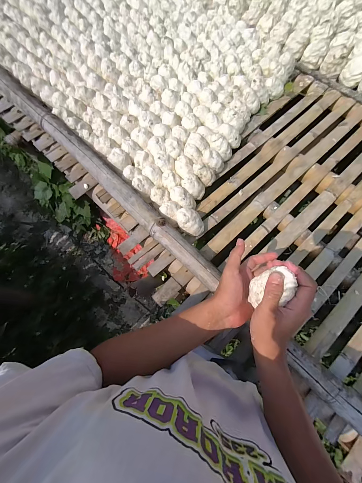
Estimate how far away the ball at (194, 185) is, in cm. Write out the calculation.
Endpoints: (181, 179), (201, 199)
True size ≈ 8.8 cm
Size in the image = √((201 − 181)² + (199 − 179)²) = 28 px
Focal length ≈ 230 px
Distance from the camera = focal length × true size ÷ size in the image = 230 × 8.8 ÷ 28 = 72.3 cm
